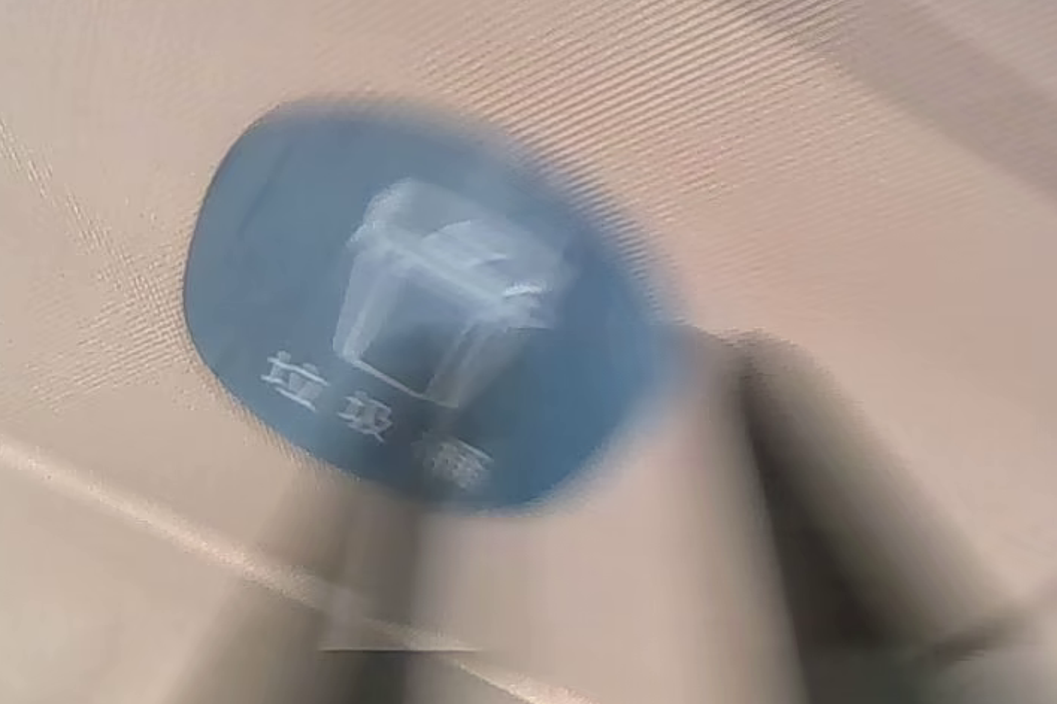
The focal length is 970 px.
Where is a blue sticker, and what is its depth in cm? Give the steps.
Pixel: (429, 324)
Endpoints: (199, 217), (651, 393)
Span in the image = √((651 - 199)² + (393 - 217)²) = 485 px
Actual span ≈ 10.3 cm
Distance = focal length × actual span / span in the image = 970 × 10.3 / 485 = 20.6 cm
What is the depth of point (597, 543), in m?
0.245
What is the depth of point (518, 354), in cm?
20.8
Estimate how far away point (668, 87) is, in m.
0.163
